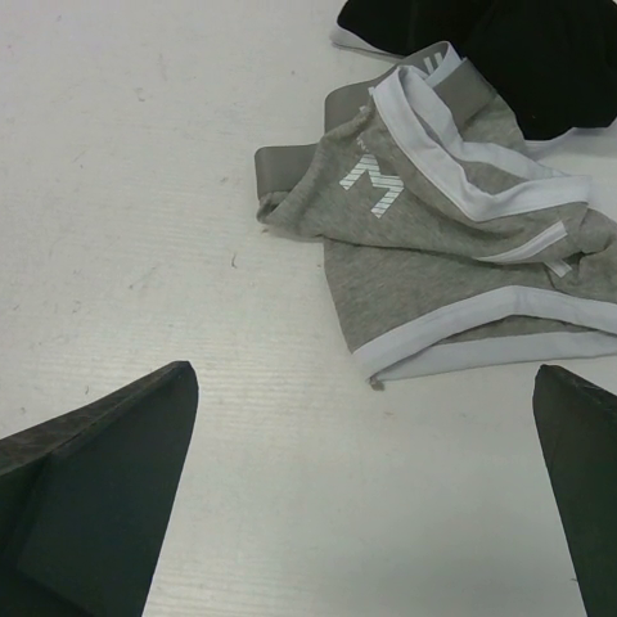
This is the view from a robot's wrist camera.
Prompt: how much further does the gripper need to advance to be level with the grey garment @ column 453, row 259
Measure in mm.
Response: ~170 mm

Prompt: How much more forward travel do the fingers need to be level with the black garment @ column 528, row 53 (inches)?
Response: ~10.0 in

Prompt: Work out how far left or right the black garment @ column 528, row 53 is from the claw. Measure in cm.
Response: 9.8 cm to the right

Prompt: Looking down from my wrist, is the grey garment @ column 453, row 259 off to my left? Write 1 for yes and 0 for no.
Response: 0

